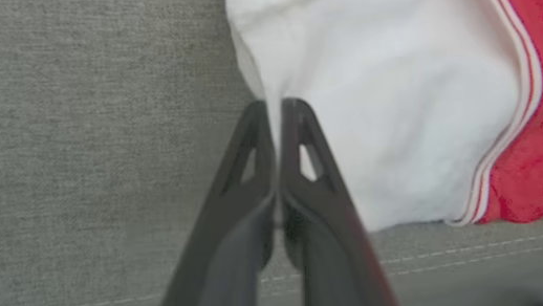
Give me the depth of the spot at pixel column 118, row 14.

155 mm

Which of the spot at pixel column 329, row 260 and the spot at pixel column 284, row 55 is the camera farther from?

the spot at pixel column 284, row 55

Along the viewing direction, how far away is the spot at pixel column 159, row 194?

166 mm

What's the depth to the spot at pixel column 16, row 133?

150 mm

I'd like the distance from the camera to the spot at pixel column 461, row 141.

173 mm

From this vantage point, how far off is the spot at pixel column 127, row 68?

158 mm

what's the real distance the spot at pixel column 16, row 133 to the spot at pixel column 127, row 68

38 mm

Could you tell me how far apart the spot at pixel column 329, row 260 and the spot at pixel column 461, row 141 really are?

116 mm

